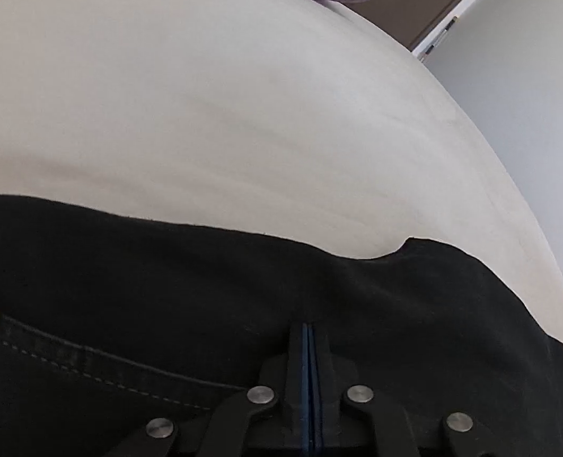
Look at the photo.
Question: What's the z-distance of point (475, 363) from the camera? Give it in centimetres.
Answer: About 14.3 centimeters

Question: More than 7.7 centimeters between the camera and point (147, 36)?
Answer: Yes

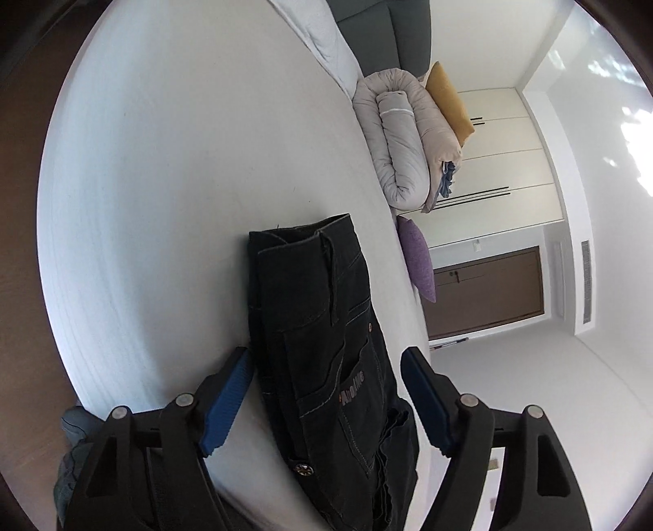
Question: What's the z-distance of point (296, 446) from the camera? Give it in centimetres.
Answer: About 10.5 centimeters

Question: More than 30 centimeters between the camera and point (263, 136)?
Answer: No

